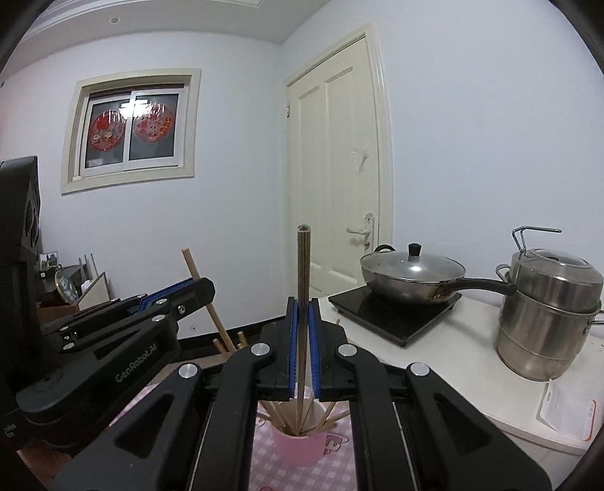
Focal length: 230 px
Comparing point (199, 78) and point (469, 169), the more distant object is point (199, 78).
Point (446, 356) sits 40 cm from the camera.
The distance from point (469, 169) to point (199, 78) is 176 cm.
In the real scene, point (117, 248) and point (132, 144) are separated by 74 cm, point to point.
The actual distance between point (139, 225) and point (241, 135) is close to 96 cm.
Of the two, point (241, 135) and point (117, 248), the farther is point (241, 135).
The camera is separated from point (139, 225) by 128 cm.
